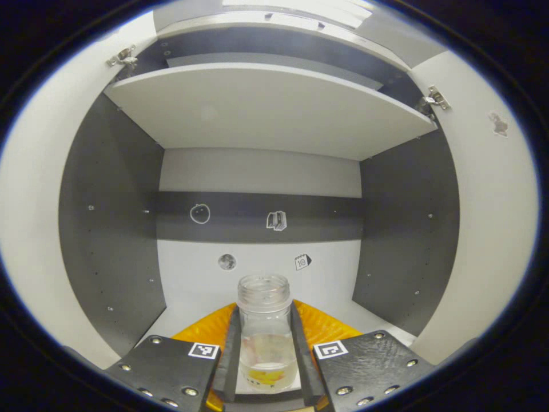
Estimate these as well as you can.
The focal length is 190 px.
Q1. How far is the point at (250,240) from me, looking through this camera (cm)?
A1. 40.0 cm.

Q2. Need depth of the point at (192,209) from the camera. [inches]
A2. 15.0 in.

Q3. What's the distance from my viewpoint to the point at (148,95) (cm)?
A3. 16.3 cm.

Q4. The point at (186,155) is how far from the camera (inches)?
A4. 15.1 in.

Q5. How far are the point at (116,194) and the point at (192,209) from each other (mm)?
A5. 191 mm.

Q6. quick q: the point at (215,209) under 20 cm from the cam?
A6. Nope.

